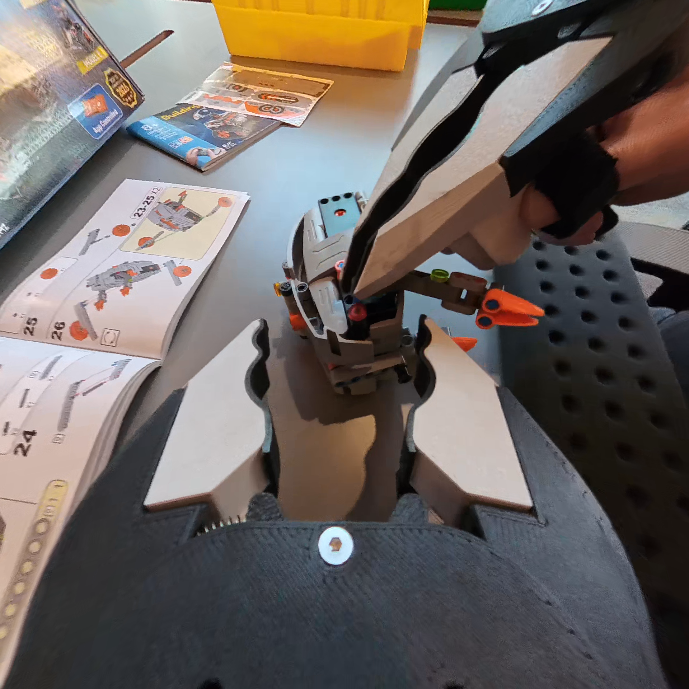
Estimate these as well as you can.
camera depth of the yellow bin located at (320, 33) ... 40 cm
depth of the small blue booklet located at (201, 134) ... 32 cm
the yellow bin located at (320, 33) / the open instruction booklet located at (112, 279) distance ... 44 cm
